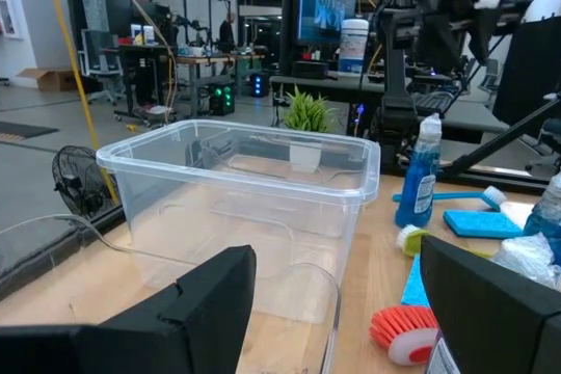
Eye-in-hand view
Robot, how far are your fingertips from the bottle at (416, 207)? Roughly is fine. ~422 mm
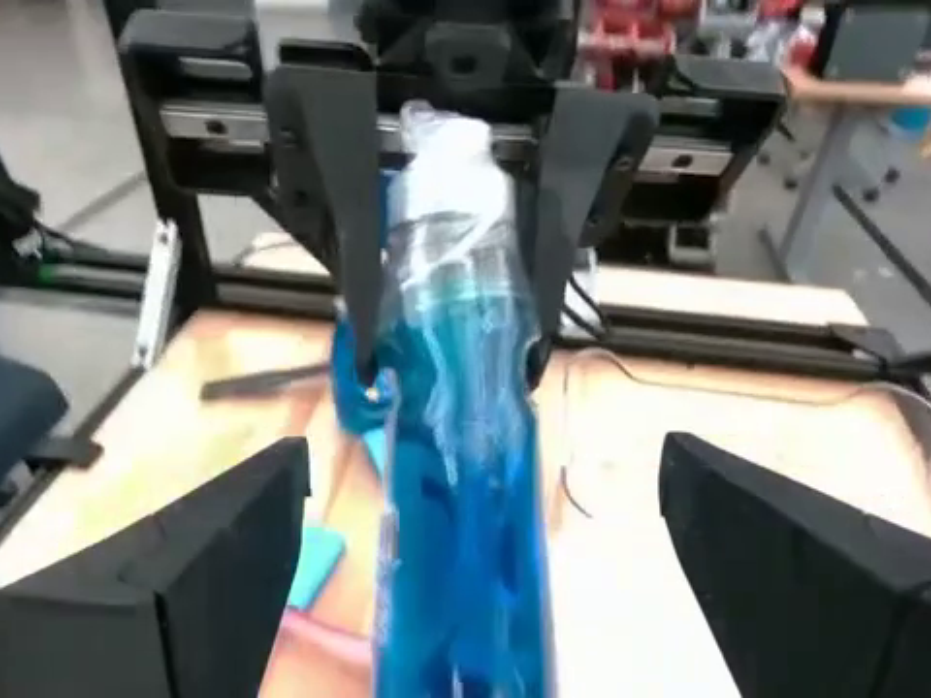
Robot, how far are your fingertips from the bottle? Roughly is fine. ~31 mm
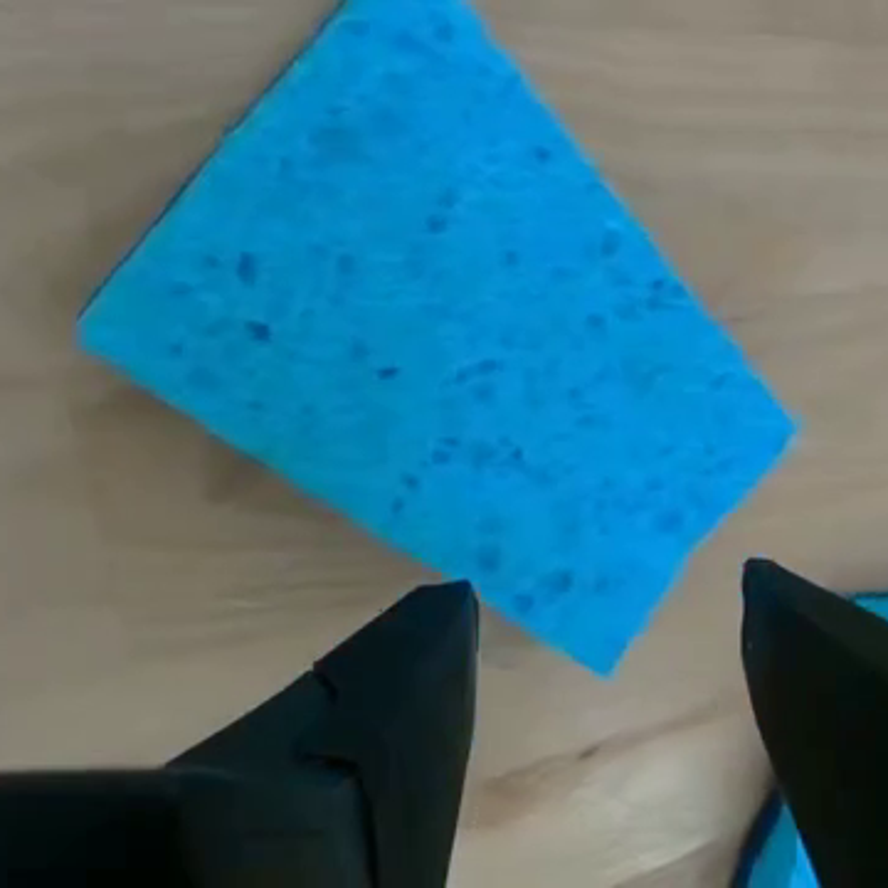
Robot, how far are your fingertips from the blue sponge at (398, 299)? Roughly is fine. ~48 mm
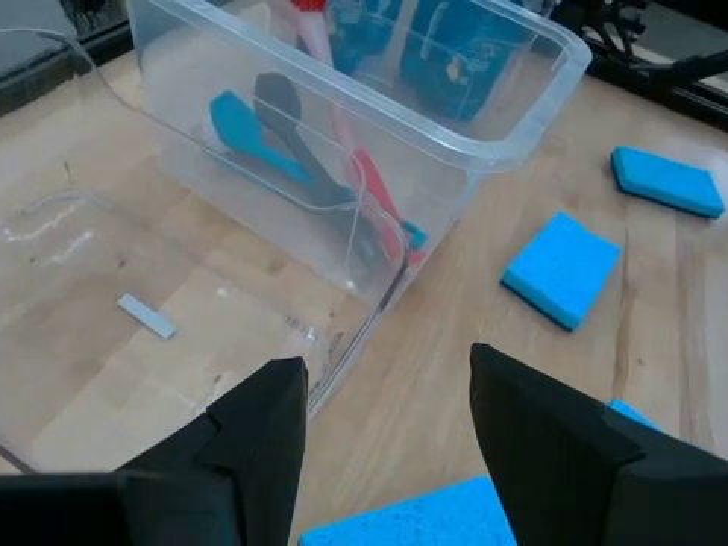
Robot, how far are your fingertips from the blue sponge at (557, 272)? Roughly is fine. ~298 mm
